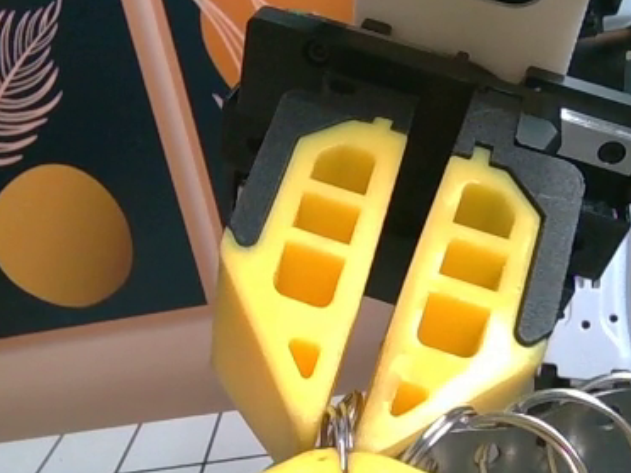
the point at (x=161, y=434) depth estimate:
773 millimeters
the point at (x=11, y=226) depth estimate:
808 millimeters
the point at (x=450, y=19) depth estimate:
149 millimeters
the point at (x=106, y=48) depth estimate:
731 millimeters
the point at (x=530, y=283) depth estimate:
116 millimeters
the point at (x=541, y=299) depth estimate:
115 millimeters
